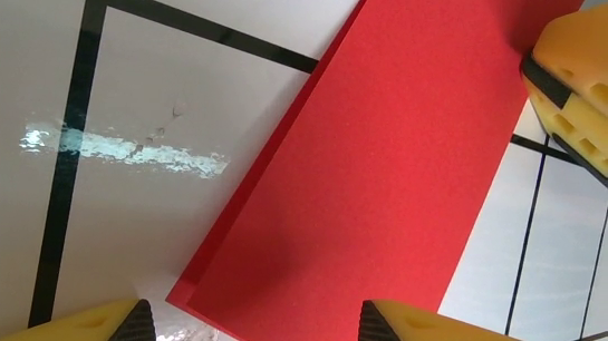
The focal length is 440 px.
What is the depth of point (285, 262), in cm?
11.2
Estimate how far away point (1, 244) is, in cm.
7.7
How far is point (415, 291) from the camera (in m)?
0.145
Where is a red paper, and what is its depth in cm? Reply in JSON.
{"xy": [356, 205], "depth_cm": 12.5}
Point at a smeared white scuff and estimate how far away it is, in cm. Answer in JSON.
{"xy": [39, 138], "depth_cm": 7.8}
